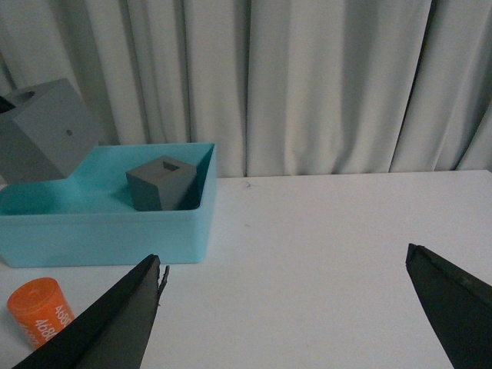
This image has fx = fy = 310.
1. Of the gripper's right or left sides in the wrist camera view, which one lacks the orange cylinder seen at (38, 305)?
Right
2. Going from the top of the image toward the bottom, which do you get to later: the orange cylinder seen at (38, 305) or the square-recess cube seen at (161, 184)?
The orange cylinder
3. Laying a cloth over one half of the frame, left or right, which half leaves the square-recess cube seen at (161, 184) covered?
Left
